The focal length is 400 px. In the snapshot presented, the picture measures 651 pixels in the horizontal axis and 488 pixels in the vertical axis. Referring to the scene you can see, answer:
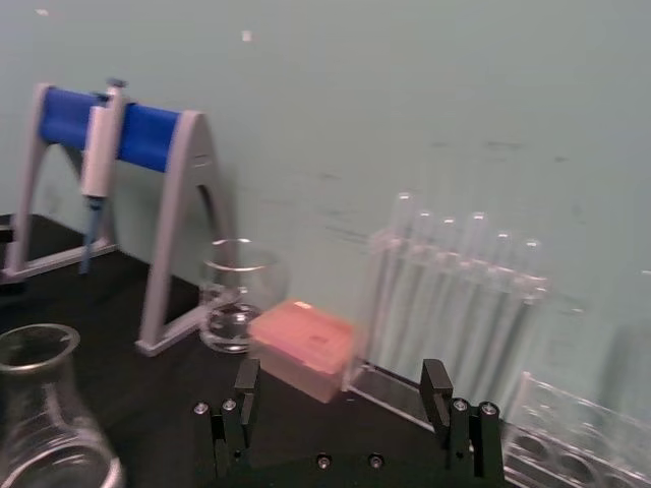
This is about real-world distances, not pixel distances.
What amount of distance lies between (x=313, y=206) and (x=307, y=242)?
0.047m

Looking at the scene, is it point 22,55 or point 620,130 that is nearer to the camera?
point 620,130

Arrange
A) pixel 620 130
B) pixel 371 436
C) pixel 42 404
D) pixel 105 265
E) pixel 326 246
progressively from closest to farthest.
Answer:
pixel 42 404 → pixel 620 130 → pixel 371 436 → pixel 326 246 → pixel 105 265

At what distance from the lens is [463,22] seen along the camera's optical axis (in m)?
0.353

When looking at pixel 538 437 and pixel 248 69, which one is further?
pixel 248 69

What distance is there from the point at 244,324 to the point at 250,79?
0.965 ft

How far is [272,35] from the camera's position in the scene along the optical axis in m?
0.451

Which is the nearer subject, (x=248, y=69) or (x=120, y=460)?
(x=120, y=460)

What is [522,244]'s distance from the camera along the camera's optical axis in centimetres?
37.7

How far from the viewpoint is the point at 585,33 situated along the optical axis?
313mm

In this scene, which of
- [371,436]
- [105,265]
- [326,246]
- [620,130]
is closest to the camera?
[620,130]

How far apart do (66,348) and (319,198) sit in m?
0.300

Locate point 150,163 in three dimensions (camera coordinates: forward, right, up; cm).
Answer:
(45.4, -19.7, 9.2)

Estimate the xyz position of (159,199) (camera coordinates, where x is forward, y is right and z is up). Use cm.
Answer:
(62.7, -25.7, 7.0)

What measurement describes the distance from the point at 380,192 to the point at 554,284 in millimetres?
191

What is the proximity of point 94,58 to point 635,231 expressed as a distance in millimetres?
729

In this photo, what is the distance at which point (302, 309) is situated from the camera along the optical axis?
19.67 inches

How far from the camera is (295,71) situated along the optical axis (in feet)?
1.473

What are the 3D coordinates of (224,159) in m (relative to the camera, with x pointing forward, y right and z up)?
(0.536, -0.132, 0.114)

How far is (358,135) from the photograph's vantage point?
431mm

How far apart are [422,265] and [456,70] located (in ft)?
0.638

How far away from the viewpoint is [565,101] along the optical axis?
0.331m

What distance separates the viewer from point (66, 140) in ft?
1.705
